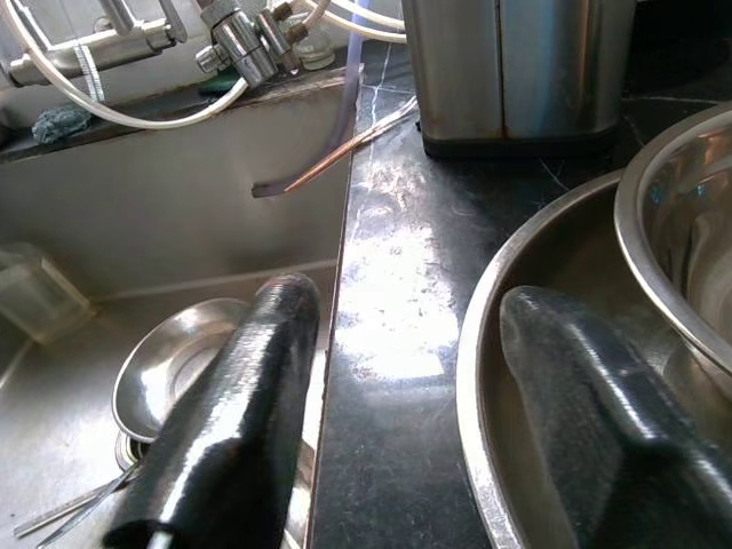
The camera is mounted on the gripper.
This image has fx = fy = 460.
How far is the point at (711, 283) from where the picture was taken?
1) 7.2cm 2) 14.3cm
2
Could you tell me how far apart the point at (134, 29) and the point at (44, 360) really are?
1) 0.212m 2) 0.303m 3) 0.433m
3
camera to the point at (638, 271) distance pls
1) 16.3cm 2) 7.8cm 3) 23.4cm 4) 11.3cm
4
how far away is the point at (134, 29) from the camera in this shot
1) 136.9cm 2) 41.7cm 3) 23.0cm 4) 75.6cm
2
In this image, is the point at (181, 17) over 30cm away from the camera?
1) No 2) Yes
2
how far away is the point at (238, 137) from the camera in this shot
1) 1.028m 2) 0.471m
2
